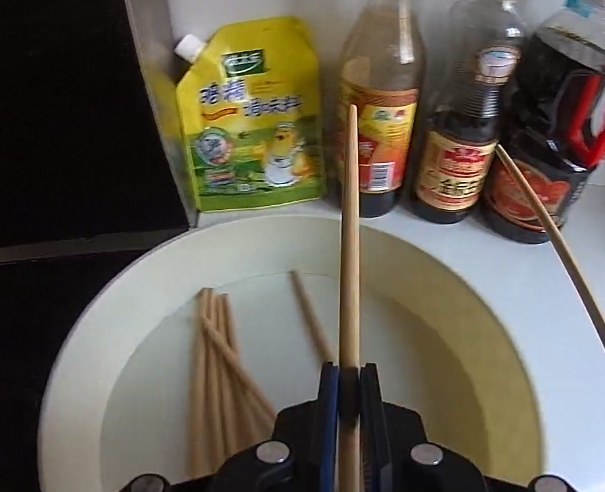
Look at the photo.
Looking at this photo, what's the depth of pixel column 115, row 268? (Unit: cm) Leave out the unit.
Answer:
35.2
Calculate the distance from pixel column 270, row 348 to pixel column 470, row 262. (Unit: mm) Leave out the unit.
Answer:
194
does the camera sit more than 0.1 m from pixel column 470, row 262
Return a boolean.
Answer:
true
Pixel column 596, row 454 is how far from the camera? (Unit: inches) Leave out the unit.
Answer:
8.6
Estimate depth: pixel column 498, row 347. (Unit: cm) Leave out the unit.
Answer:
21.5
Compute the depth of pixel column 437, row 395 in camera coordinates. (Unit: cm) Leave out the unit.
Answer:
24.2
